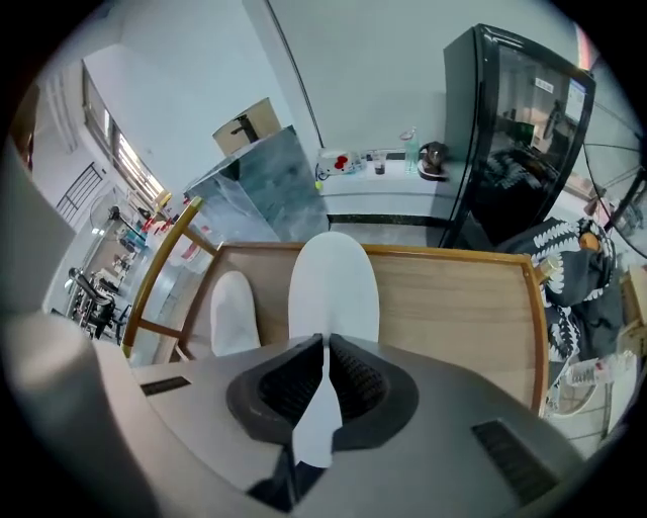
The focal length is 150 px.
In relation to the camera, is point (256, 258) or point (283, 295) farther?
point (256, 258)

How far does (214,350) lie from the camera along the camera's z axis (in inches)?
7.75

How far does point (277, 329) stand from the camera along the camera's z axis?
218 mm

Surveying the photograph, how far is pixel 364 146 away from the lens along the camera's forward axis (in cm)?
87.9

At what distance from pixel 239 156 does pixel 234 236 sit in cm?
53.7

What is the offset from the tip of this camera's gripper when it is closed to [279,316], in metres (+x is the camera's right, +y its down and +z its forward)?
(-0.067, 0.036, 0.121)

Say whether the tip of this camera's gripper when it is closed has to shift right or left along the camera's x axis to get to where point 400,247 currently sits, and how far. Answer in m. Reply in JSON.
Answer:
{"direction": "right", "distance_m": 0.117}

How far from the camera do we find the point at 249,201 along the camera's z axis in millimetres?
561

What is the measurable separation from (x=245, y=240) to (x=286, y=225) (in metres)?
0.307

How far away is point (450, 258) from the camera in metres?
0.182

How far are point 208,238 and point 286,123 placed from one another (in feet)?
4.078

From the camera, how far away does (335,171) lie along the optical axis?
0.966 meters

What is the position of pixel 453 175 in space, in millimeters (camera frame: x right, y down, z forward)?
(522, -347, 467)

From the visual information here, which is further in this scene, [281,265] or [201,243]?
[201,243]

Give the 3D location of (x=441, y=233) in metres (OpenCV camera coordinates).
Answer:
(0.567, -0.133, 0.638)

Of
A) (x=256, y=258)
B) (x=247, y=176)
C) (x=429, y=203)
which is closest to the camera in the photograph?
(x=256, y=258)

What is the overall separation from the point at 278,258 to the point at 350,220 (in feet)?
3.418

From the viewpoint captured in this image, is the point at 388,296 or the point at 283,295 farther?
the point at 283,295

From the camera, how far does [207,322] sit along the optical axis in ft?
0.883

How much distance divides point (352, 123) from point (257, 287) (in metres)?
1.091

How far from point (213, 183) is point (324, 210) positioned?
799mm

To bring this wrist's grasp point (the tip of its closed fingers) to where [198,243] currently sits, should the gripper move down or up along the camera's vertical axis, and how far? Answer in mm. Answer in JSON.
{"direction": "up", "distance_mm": 96}

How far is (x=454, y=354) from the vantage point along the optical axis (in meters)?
0.131

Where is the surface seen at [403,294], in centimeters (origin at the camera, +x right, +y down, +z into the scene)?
(10.4, 4.6, 18.7)

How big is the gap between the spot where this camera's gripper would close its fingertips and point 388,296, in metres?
0.125

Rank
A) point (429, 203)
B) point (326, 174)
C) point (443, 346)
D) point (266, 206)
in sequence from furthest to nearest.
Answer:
point (326, 174)
point (429, 203)
point (266, 206)
point (443, 346)

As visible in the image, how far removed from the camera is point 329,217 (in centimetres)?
127.2
